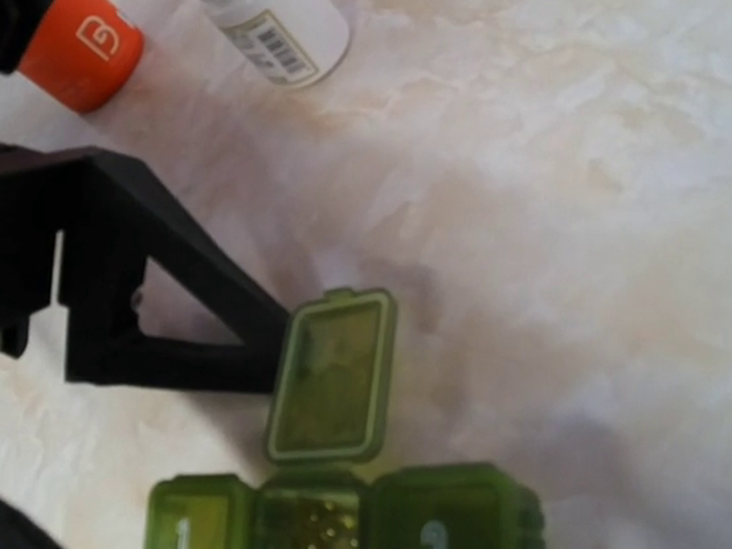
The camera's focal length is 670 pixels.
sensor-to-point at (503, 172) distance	0.170m
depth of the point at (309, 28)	0.206m
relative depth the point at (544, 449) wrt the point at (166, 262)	-0.035m
